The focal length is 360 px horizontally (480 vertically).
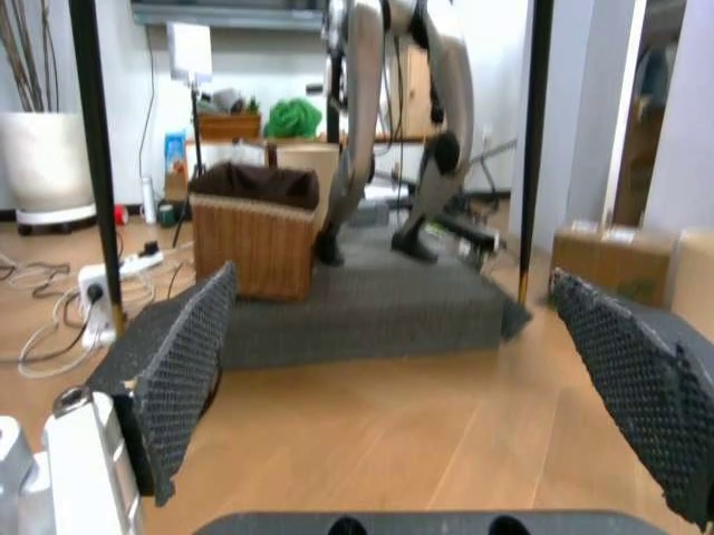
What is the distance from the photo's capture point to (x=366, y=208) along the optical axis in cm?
165.5

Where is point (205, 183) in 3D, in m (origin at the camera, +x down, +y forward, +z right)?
(-0.177, 0.976, -0.403)

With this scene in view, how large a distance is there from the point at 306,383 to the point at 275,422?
129 millimetres

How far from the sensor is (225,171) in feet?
3.813

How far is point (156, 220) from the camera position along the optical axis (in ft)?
7.425

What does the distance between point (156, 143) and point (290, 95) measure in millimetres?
921

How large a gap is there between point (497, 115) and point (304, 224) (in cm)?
234.8

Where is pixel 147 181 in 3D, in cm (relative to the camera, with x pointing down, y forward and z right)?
(-41.2, 220.6, -127.1)

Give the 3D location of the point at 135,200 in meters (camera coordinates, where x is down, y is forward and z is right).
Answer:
(-0.358, 2.429, -1.483)

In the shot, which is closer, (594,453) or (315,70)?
(594,453)

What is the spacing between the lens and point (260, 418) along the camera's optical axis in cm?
77.6

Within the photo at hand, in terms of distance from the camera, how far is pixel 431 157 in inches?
44.14

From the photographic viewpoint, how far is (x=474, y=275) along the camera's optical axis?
111.7 cm

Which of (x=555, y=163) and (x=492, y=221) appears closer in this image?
(x=555, y=163)

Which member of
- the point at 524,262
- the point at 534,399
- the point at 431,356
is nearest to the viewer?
the point at 534,399

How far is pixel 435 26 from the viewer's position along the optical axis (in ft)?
3.408

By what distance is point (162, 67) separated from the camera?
2.305 metres

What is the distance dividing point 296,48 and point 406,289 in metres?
1.885

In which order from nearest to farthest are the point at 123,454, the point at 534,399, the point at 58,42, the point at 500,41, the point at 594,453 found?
the point at 123,454
the point at 594,453
the point at 534,399
the point at 58,42
the point at 500,41

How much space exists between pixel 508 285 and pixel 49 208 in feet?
7.722

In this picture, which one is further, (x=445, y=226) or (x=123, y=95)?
(x=123, y=95)

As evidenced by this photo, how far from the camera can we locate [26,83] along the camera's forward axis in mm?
1960

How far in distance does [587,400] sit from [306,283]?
2.313 ft
